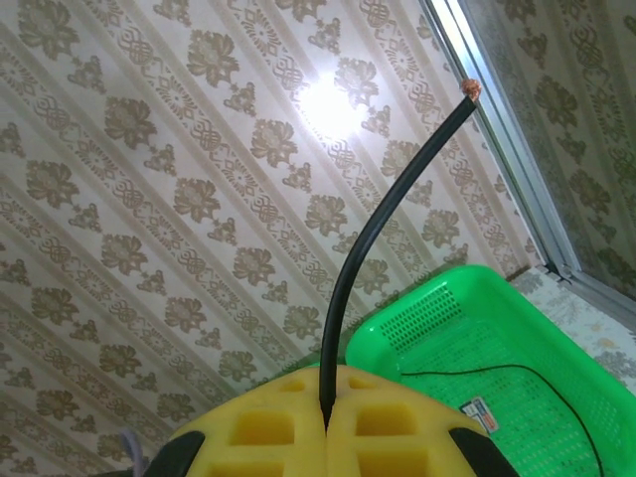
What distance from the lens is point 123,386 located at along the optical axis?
66.3cm

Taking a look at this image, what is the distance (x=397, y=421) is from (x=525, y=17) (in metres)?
0.476

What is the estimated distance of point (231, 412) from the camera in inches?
2.74

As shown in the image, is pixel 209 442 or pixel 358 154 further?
pixel 358 154

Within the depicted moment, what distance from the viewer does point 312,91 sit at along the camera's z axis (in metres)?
0.536

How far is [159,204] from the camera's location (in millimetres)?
562

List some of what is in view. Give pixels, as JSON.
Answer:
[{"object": "black cable", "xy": [388, 208]}]

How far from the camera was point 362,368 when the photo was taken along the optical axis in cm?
60.6

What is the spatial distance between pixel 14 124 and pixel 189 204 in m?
0.238

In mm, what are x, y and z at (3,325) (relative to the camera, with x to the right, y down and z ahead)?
(-491, 135, 593)

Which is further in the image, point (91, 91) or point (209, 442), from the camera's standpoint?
point (91, 91)

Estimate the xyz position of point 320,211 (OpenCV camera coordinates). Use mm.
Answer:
(-1, -42, 600)

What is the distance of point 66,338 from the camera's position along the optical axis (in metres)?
0.616

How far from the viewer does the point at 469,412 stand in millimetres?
527

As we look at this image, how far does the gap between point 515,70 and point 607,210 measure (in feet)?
0.700

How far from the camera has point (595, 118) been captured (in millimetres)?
407

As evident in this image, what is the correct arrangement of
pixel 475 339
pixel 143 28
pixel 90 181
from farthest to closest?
pixel 475 339
pixel 90 181
pixel 143 28

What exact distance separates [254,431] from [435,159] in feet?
1.896
